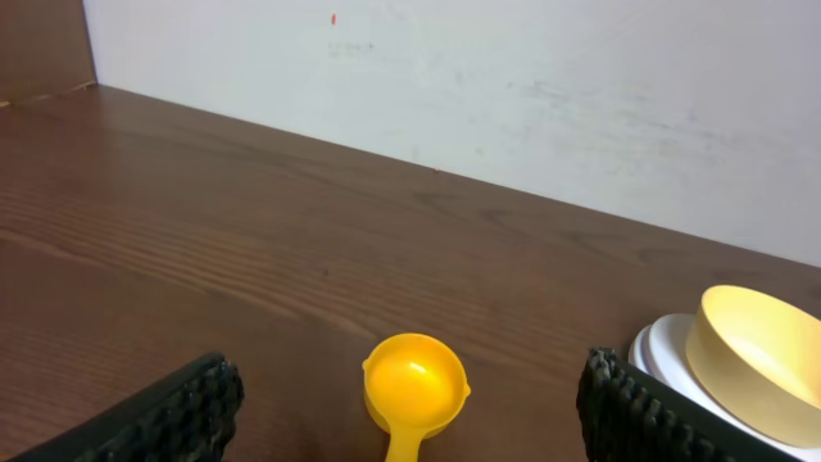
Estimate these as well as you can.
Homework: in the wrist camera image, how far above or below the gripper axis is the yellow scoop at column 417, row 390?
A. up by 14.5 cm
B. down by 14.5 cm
B.
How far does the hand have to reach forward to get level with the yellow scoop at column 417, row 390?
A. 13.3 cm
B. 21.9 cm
A.
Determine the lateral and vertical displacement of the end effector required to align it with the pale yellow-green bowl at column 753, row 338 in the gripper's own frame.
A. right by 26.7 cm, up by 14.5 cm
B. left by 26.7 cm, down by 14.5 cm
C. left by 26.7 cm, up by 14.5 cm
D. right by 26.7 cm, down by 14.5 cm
D.
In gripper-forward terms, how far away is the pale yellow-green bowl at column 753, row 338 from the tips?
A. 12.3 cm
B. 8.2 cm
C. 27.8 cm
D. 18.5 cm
D.
